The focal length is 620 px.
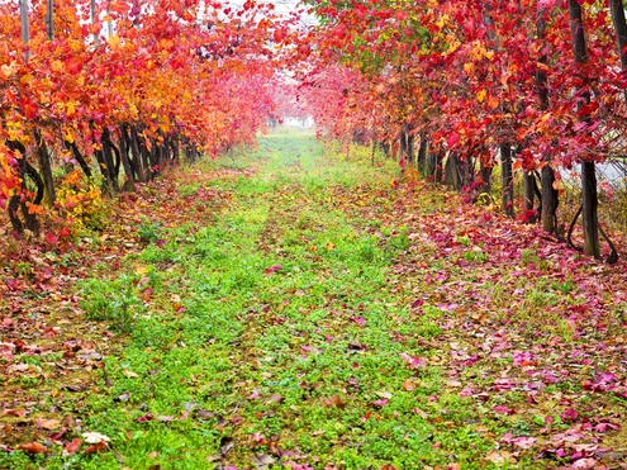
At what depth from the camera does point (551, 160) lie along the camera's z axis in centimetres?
965

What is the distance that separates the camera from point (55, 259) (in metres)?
10.4

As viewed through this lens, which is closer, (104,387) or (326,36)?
(104,387)

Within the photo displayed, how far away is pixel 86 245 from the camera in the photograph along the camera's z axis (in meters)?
11.7

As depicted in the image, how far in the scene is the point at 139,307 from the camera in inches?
330

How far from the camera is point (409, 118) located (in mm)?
17299

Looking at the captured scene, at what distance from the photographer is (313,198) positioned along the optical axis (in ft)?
63.9

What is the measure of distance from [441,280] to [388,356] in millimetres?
3307

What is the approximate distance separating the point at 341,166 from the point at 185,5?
17.9m

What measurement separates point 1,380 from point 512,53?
883cm

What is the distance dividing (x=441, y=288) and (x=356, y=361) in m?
3.28

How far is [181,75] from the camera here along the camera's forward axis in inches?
586

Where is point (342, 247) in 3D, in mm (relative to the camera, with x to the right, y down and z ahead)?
(573, 250, 12308)

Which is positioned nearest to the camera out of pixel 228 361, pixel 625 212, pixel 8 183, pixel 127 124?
pixel 8 183

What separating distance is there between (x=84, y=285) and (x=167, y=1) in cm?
717

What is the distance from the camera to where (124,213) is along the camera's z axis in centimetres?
1488

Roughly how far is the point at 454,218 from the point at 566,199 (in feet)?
8.55

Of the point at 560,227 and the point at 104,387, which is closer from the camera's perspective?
the point at 104,387

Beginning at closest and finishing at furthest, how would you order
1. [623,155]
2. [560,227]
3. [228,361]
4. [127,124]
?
1. [228,361]
2. [623,155]
3. [560,227]
4. [127,124]

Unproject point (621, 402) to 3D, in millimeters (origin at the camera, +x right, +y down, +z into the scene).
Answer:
(2820, 1534, 5815)

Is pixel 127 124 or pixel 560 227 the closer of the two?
pixel 560 227

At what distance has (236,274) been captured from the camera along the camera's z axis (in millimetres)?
10120

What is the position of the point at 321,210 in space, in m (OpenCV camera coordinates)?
(0.20, -0.66, 17.09)
